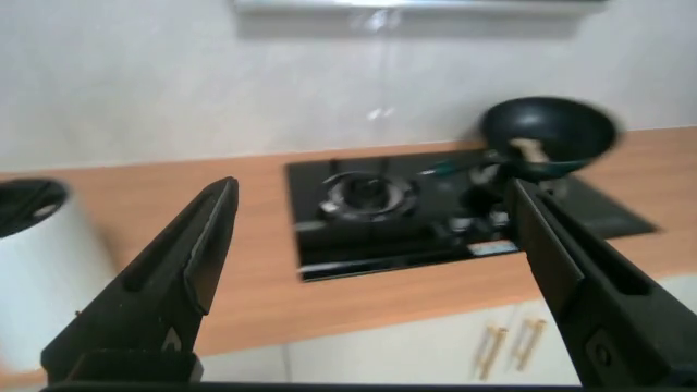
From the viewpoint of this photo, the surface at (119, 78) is 31.7 inches away.
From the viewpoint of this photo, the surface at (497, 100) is 41.3 inches away.
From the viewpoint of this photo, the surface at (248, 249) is 25.3 inches away.
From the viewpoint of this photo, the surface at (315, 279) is 23.3 inches away.
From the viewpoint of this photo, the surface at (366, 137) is 40.5 inches away.
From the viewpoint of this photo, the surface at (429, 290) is 23.1 inches away.
